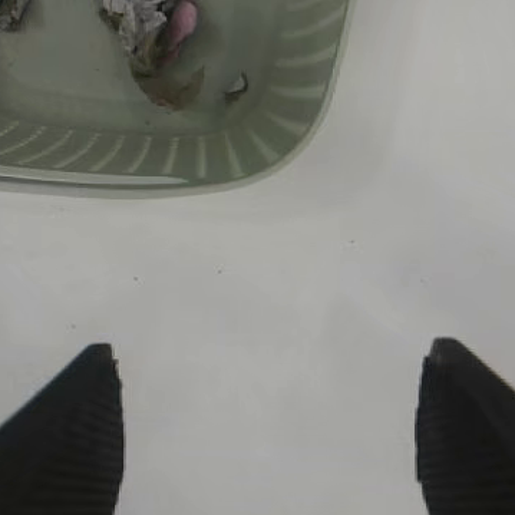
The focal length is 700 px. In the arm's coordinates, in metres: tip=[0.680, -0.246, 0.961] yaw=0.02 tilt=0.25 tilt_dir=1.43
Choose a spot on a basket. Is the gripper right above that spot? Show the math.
Basket: at (307, 112)
Going straight down, the gripper lands at: (243, 203)
Offset right in the image ~ 0.017 m
Offset up in the image ~ 0.040 m
Image right, in the arm's axes = (cos(yaw), sin(yaw)) = (cos(0.02), sin(0.02)) = (1.000, 0.020)
Image up, in the arm's axes = (-sin(yaw), cos(yaw)) = (-0.020, 1.000)
Move = offset right * image right + offset up * image up = 0.017 * (1.000, 0.020) + 0.040 * (-0.020, 1.000) = (0.016, 0.040) m
New position = tip + move = (0.680, -0.246) + (0.016, 0.040) = (0.696, -0.206) m
Length of the move = sqrt(0.016**2 + 0.040**2) = 0.043 m
Lined up (within 0.02 m)? 0.043 >= 0.02, so no
